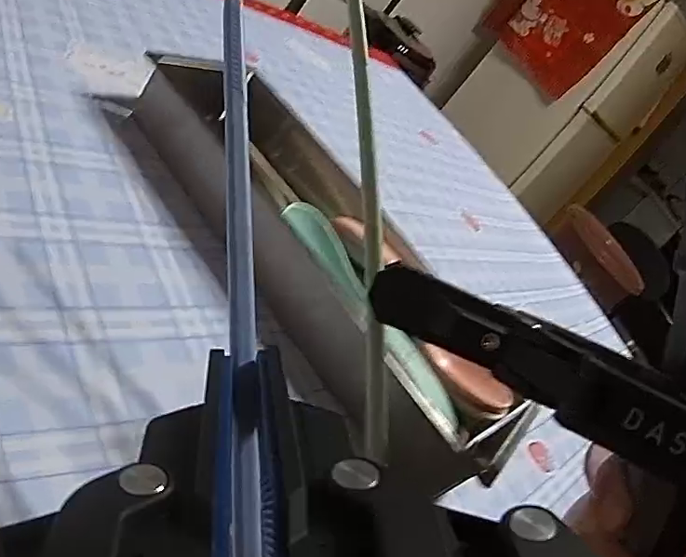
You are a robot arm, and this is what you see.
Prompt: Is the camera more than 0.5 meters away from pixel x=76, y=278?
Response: No

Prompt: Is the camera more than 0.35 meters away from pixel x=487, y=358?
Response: No

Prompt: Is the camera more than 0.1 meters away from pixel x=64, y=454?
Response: Yes

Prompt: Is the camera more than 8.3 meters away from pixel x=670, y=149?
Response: No

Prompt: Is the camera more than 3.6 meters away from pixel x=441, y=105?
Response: No

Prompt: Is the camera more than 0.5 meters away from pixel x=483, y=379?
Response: No

